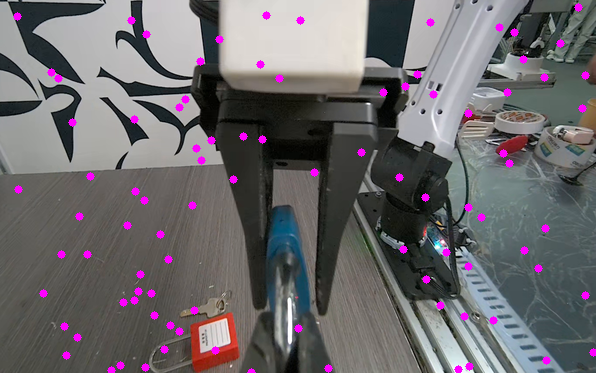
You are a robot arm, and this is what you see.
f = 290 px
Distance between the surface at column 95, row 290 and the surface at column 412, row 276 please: 41 centimeters
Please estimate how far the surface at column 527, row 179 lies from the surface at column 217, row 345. 62 centimeters
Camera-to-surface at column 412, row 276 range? 39 centimeters
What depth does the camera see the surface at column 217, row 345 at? 30 centimeters
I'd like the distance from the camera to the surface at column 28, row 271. 39 centimeters
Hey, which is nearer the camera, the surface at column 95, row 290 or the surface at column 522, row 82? the surface at column 95, row 290
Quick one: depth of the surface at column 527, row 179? 59 centimeters
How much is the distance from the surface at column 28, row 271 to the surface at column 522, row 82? 139 centimeters
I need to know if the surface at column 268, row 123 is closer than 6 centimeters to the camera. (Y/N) N
